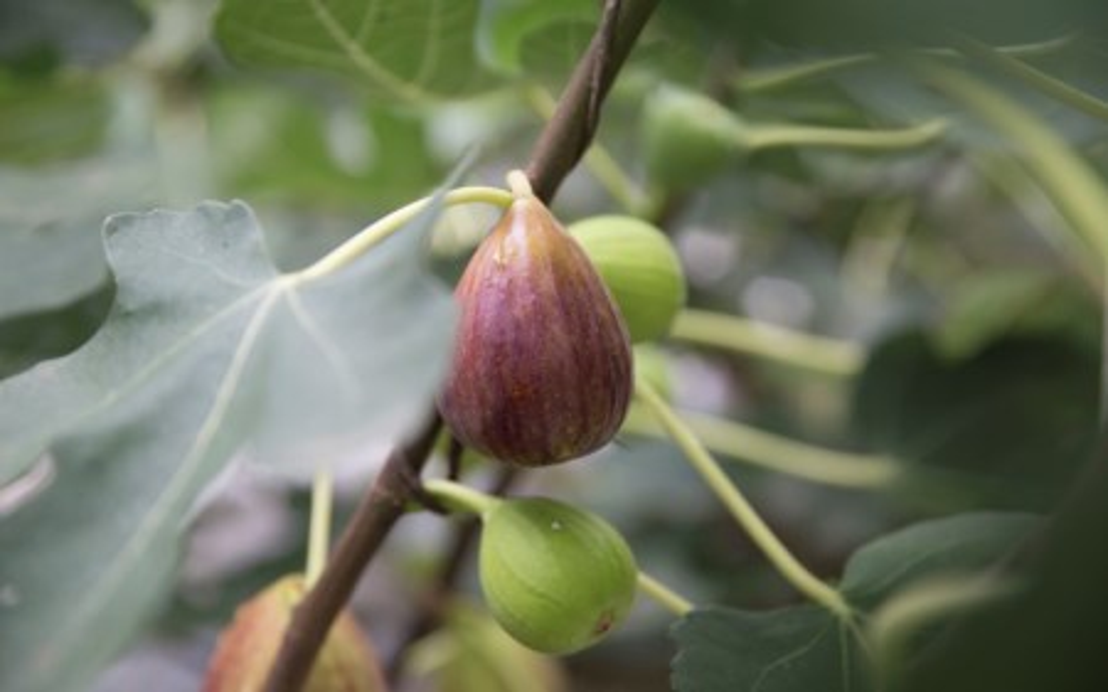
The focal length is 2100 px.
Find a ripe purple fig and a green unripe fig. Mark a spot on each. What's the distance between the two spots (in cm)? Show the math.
Ripe purple fig: pixel (535, 346), depth ≈ 37.0 cm
Green unripe fig: pixel (555, 575), depth ≈ 39.0 cm
Offset in the image plane ≈ 4.3 cm
Depth offset = 39.0 − 37.0 = 2.0 cm
Total distance = √(offset in the image plane² + depth offset²) = √(4.3² + 2.0²) = 4.7 cm
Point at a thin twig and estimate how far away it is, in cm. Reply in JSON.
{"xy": [350, 560], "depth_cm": 42.5}
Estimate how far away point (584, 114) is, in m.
0.406
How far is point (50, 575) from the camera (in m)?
0.350
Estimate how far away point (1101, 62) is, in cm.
41.3
